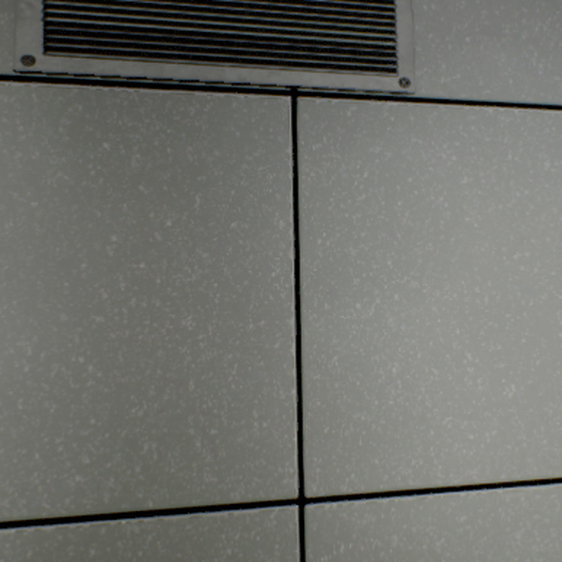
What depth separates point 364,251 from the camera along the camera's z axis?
46.0 inches

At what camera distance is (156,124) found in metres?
1.14

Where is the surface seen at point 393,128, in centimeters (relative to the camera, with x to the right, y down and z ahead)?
(30, -40, 120)

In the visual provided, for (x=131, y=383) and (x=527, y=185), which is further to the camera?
(x=527, y=185)

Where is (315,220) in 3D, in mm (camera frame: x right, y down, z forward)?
(89, -150, 1163)

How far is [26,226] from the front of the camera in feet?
3.60

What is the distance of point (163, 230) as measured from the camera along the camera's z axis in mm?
1125

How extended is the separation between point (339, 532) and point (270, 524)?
0.17 meters

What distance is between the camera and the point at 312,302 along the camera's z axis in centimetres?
115

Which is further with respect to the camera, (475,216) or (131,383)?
(475,216)

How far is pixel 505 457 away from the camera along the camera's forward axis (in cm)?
116

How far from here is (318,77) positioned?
1.18m

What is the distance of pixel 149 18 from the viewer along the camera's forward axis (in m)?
1.15

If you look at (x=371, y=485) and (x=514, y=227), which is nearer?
(x=371, y=485)

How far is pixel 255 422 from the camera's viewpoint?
1.11 metres

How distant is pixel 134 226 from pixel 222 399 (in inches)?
18.0

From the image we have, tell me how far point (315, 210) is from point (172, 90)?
45 cm

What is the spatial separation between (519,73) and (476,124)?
0.65 ft

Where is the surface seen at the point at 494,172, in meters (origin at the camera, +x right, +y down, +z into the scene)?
(0.57, -0.29, 1.22)

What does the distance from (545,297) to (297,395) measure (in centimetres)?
71

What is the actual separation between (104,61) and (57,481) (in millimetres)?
968
